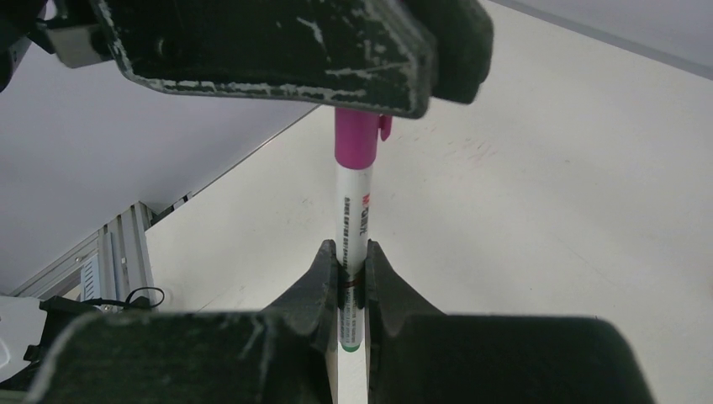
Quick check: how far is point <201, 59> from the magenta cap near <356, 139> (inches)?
roughly 1.6 in

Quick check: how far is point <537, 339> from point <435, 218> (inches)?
roughly 15.5 in

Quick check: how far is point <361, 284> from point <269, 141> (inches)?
roughly 22.8 in

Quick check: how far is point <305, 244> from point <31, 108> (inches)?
roughly 16.4 in

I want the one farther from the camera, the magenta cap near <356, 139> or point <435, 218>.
My answer is point <435, 218>.

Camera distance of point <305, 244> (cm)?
Depth: 46.6 cm.

